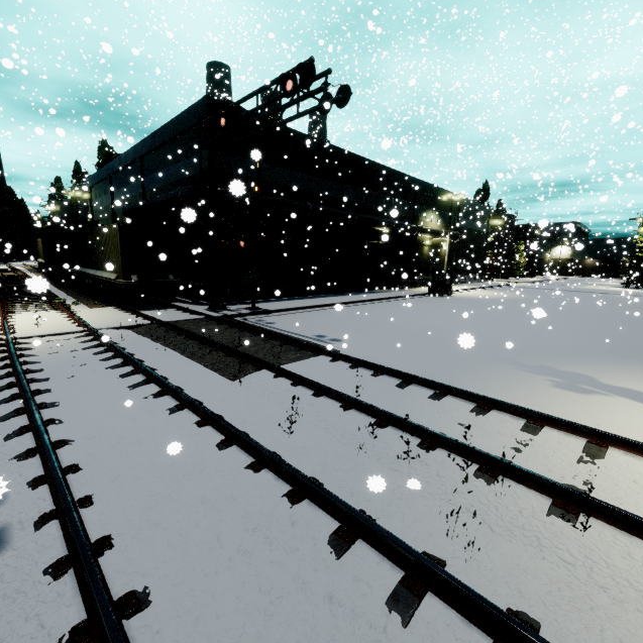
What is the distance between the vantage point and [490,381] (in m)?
8.47

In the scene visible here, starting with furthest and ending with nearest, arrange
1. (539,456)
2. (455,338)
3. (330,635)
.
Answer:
(455,338)
(539,456)
(330,635)

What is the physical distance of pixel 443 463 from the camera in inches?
180

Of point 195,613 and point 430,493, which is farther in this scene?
point 430,493

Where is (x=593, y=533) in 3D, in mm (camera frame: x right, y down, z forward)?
(2904, 2268, 3446)

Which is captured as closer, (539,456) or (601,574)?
(601,574)

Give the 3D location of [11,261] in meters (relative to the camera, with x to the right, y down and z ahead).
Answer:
(-68.48, -13.11, 71.59)

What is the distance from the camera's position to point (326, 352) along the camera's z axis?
9797mm

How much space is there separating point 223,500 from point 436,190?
125 feet

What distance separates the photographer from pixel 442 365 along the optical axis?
9578 millimetres

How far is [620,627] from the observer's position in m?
2.57

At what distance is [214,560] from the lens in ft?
9.94

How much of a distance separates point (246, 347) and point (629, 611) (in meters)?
9.37

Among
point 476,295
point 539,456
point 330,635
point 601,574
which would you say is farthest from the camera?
point 476,295

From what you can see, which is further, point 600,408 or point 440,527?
point 600,408

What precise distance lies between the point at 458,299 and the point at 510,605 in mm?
27197

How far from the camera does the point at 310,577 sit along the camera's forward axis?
9.52ft

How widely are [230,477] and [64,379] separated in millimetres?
5624

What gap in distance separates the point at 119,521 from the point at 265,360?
5913mm

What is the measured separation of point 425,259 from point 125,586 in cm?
3740

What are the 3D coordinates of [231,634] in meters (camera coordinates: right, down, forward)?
(-0.68, 2.37, 2.45)

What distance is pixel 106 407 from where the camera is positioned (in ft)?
19.8

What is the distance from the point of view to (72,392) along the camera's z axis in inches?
261
